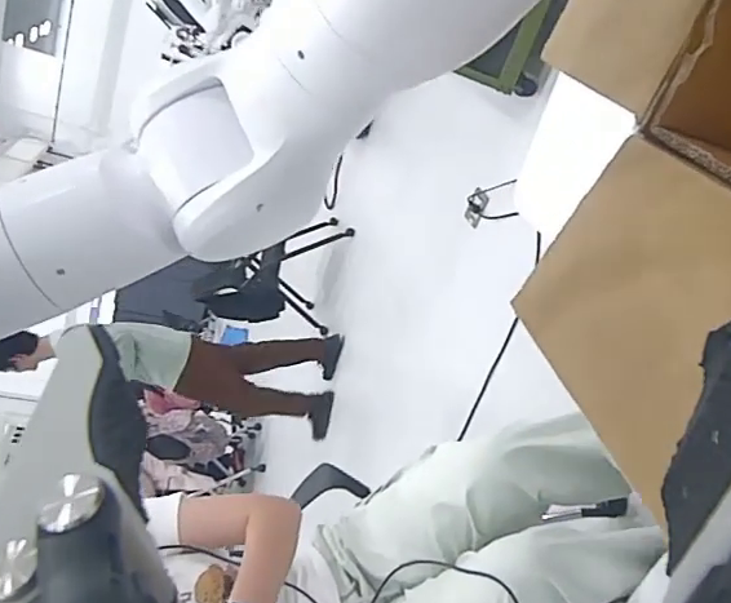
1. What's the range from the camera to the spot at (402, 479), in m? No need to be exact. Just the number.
1.00
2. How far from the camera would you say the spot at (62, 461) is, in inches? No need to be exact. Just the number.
4
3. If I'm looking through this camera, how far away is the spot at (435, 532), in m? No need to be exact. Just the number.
0.90
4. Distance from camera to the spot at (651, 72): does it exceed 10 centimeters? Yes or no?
Yes
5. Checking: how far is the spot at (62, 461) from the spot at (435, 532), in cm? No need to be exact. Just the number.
88
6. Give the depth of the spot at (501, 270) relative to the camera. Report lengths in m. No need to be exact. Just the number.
1.93
